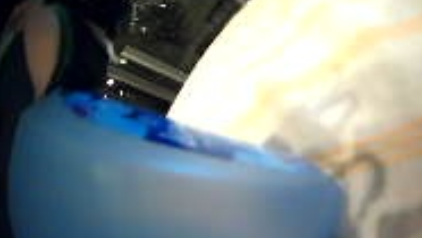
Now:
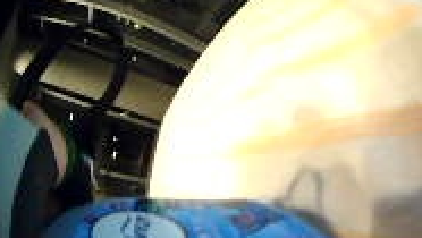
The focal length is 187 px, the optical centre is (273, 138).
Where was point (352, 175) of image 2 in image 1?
[289, 122]
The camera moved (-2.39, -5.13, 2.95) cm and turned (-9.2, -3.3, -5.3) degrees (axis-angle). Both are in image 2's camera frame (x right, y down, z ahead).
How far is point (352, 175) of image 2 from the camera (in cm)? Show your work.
Match in image 1: (289, 122)
Lens distortion: too large to triangulate
Depth by eye: about 9.8 cm
